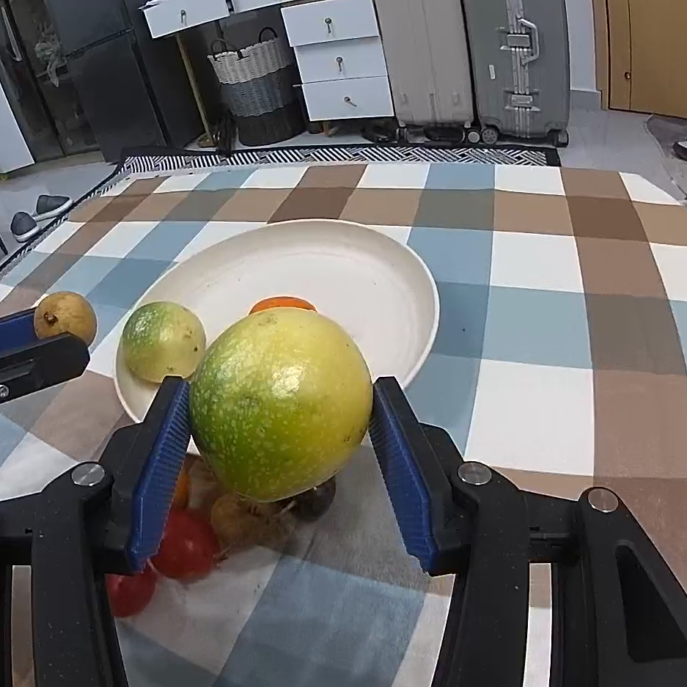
Operator: In the picture, would the red tomato seen at (190,547) be moved right or left to get to the white plate seen at (369,282)? Return JSON.
Robot: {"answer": "right"}
Operator: Using the green-yellow fruit seen at (280,405) as the baseline, is the white plate seen at (369,282) farther from the camera or closer to it? Return JSON.
Robot: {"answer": "farther"}
Operator: compared to the white plate seen at (369,282), is the red tomato seen at (190,547) farther from or closer to the camera? Return JSON.
Robot: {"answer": "closer"}
Operator: Quick check: is the green-yellow fruit seen at (280,405) more than 4.9 in wide? Return JSON.
Robot: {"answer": false}
Operator: In the wrist camera image, which vertical direction is the red tomato seen at (190,547) from the green-yellow fruit seen at (280,405)? Reply with down or up. Return JSON.
Robot: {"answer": "down"}
